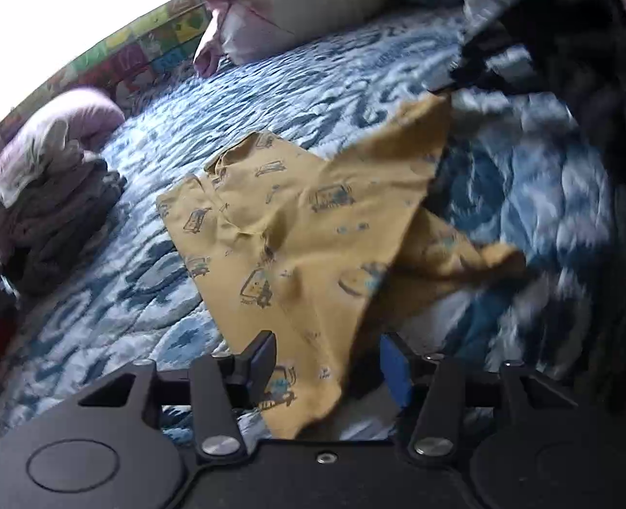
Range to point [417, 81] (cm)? 40.3 cm
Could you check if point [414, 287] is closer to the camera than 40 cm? yep
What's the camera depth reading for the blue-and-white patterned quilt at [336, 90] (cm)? 47.7 cm
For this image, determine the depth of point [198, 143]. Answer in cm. 52.5 cm
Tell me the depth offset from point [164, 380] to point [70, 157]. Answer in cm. 33.5 cm
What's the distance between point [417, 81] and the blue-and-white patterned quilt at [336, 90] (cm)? 12.3 cm
